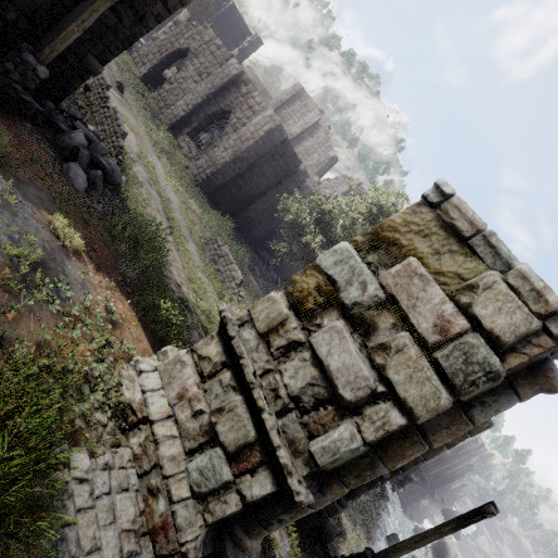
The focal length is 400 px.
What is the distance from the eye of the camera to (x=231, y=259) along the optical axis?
1559 centimetres

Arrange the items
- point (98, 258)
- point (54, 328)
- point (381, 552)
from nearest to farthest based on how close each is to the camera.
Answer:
point (54, 328) < point (98, 258) < point (381, 552)

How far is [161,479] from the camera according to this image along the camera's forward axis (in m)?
5.80

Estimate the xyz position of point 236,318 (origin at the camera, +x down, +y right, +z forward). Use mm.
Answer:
(636, -699, 6508)

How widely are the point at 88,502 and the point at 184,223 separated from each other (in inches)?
453

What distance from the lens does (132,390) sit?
6552 millimetres

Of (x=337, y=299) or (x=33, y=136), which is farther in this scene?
(x=33, y=136)

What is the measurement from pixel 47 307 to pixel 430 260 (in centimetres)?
561

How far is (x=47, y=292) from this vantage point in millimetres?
6023

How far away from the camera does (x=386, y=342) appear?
213 inches

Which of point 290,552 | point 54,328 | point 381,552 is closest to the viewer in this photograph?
point 54,328

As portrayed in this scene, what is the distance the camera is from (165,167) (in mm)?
17992

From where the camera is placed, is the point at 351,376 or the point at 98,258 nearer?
the point at 351,376

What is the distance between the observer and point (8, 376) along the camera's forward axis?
14.7ft

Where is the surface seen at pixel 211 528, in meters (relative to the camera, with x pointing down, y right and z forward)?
(3.52, -0.96, 5.70)

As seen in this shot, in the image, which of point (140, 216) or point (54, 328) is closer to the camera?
point (54, 328)

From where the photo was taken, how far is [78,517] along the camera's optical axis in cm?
475

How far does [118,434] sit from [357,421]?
3599 millimetres

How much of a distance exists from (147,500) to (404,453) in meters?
3.68

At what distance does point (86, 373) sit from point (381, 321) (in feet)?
14.5

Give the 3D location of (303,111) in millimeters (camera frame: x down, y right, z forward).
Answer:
(-19184, 2685, 45813)

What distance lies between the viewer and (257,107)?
22.8 metres

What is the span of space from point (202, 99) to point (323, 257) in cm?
2130
